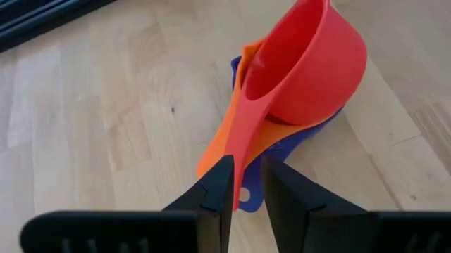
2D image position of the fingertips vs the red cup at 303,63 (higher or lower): lower
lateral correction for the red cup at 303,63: right
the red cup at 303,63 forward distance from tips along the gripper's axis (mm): 21
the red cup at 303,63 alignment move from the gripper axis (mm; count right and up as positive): 28, 47
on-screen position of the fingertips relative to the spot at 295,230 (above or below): above
